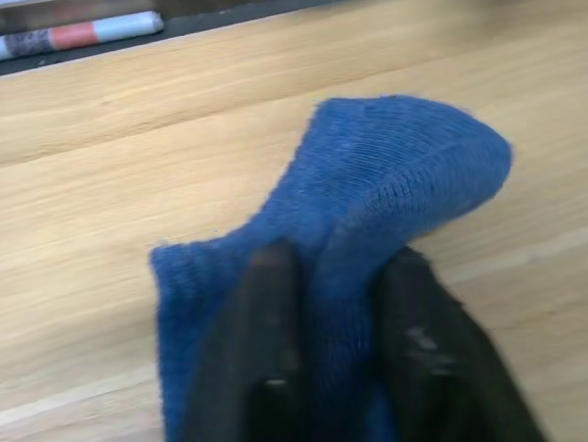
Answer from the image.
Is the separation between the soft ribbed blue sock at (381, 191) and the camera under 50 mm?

No

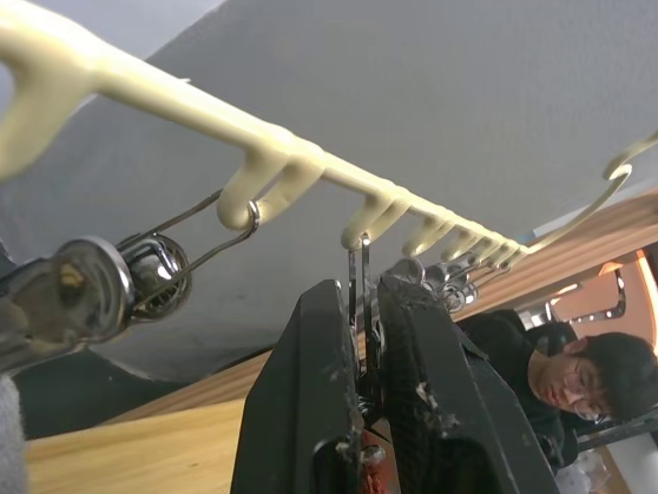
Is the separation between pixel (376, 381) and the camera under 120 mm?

Yes

